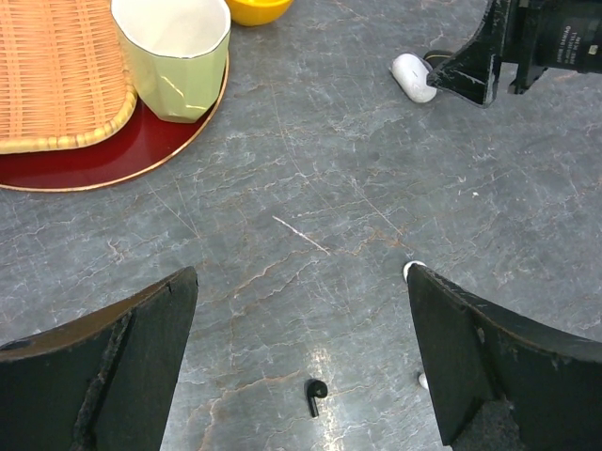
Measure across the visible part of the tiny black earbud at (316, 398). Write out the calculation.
Actual size: about 3.2 cm
Endpoints: (316, 380), (316, 416)
Apparent size = 416 - 380 = 36 px
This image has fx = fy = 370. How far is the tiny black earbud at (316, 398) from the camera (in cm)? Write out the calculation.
Depth = focal length * actual size / apparent size = 370 * 3.2 / 36 = 32.9 cm
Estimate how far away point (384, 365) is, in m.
0.359
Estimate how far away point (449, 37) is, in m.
0.520
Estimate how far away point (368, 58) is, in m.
0.466
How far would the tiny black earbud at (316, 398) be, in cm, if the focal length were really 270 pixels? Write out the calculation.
Depth = focal length * actual size / apparent size = 270 * 3.2 / 36 = 24.0 cm
